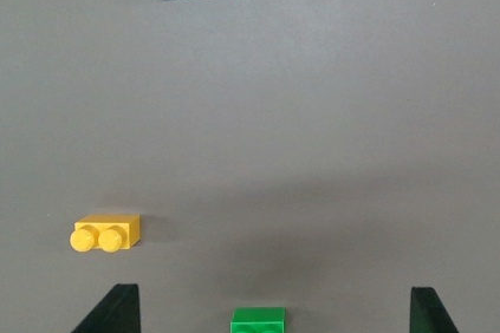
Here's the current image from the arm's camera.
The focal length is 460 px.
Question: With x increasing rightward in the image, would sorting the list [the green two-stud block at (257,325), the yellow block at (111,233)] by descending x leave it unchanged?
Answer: Yes.

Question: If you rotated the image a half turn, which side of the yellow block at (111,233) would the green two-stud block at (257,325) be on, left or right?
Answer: Left.

